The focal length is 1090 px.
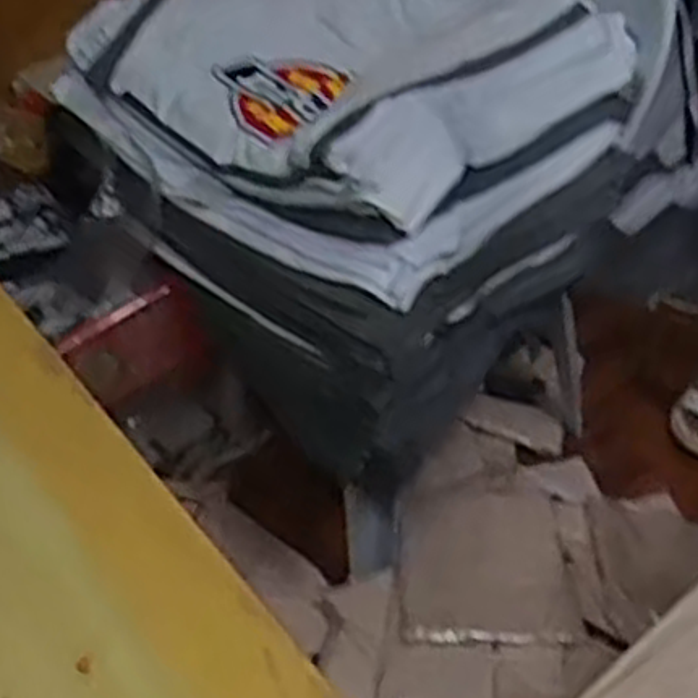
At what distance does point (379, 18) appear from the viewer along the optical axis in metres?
1.219

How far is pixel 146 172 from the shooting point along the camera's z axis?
48.61 inches

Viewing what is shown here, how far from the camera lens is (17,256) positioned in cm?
135.6

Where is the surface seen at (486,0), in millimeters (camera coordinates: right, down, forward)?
(145, -367, 1130)

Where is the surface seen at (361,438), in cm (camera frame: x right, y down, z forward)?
(1.4, 9.4, 116.6)

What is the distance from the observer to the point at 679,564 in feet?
4.944

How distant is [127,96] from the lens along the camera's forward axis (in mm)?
1213

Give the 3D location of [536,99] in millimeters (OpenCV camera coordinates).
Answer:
(189, -251, 1082)

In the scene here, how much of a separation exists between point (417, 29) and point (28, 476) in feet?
2.468

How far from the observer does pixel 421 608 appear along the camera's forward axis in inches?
54.41

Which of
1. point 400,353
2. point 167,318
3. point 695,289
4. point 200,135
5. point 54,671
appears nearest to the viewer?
point 54,671

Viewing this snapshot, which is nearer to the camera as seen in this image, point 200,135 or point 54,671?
point 54,671

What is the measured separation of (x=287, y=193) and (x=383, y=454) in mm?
301

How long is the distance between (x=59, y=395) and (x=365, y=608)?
0.817 metres

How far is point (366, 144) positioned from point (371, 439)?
330 millimetres

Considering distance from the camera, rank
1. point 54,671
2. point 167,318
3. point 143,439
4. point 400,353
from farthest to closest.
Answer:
1. point 143,439
2. point 167,318
3. point 400,353
4. point 54,671

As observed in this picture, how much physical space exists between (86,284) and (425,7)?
1.722 ft

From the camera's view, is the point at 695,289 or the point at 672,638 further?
the point at 695,289

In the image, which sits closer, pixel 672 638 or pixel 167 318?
pixel 672 638

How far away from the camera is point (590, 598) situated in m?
1.416

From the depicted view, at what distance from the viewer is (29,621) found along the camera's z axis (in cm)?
55.8

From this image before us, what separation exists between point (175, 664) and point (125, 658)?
0.084 feet

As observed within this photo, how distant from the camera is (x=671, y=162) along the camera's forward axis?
184.3cm
